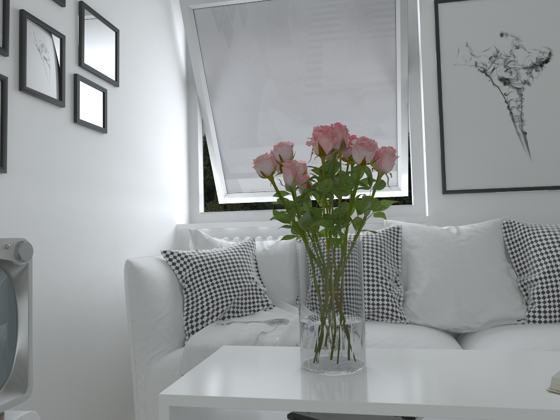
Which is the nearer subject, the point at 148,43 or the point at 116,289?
the point at 116,289

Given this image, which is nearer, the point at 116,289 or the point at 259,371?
the point at 259,371

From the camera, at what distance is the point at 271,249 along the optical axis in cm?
237

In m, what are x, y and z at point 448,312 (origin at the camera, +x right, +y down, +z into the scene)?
(0.70, 0.42, 2.00)

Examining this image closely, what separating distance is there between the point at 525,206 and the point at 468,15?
3.52ft

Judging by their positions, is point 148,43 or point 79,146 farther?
point 148,43

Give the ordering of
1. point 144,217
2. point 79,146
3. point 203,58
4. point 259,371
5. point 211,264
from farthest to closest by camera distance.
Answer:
1. point 203,58
2. point 144,217
3. point 211,264
4. point 79,146
5. point 259,371

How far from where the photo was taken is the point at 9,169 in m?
1.55

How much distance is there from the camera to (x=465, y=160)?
260 cm

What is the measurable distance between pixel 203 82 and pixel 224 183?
702mm

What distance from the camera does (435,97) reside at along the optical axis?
266cm

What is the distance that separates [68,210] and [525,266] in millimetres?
1899

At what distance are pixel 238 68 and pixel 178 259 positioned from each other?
1.42 meters

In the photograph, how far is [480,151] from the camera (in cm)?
259

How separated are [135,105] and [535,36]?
2106mm

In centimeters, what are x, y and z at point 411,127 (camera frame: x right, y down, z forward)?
(76, -48, 281)

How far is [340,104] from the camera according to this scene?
9.82 feet

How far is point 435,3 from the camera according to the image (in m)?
2.66

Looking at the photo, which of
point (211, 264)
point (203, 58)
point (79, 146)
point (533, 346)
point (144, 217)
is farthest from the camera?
point (203, 58)

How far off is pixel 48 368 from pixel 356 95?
2185mm

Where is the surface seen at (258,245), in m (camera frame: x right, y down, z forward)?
(-0.10, 0.17, 2.40)

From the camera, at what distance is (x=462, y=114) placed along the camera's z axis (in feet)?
8.58

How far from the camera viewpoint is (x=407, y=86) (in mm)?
2851
